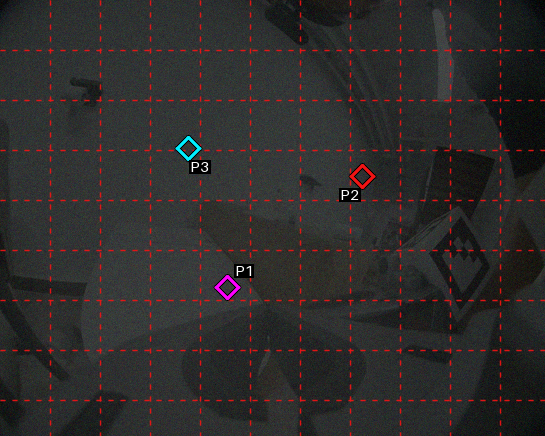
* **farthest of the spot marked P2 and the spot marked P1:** the spot marked P2
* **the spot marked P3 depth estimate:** 0.746 metres
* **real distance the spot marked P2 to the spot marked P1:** 3.175 metres
